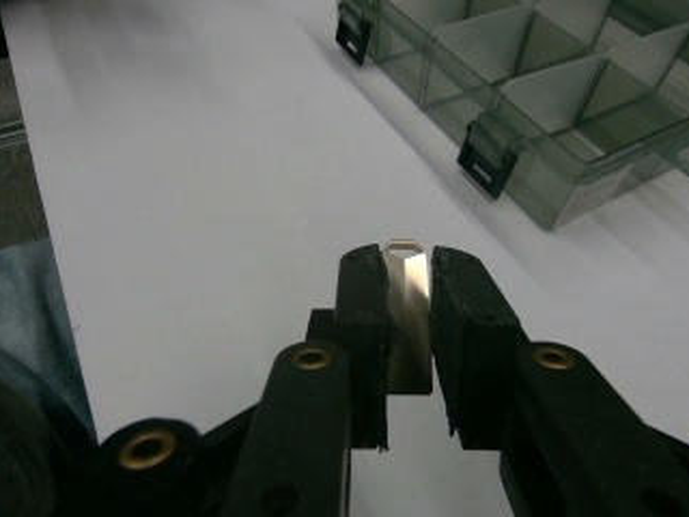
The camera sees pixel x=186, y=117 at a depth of 24.3 cm.
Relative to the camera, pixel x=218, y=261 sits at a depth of 18.9 cm.
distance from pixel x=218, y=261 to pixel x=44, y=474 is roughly 16.8 cm
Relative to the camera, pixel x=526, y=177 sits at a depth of 19.2 cm.
